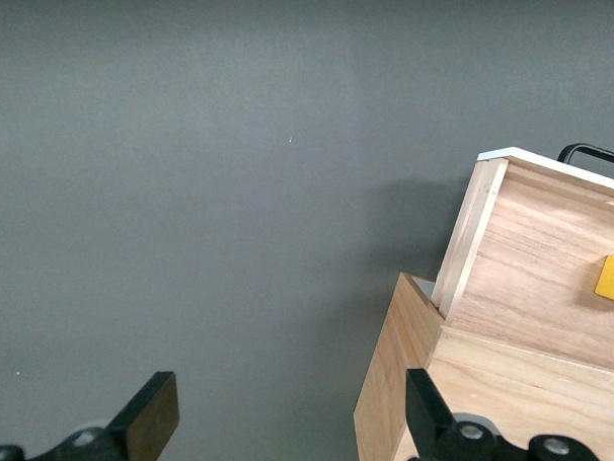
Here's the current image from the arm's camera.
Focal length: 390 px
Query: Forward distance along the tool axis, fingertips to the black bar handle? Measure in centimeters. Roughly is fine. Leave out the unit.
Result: 27
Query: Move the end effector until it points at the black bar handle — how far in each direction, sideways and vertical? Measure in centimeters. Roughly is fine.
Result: right: 30 and up: 15
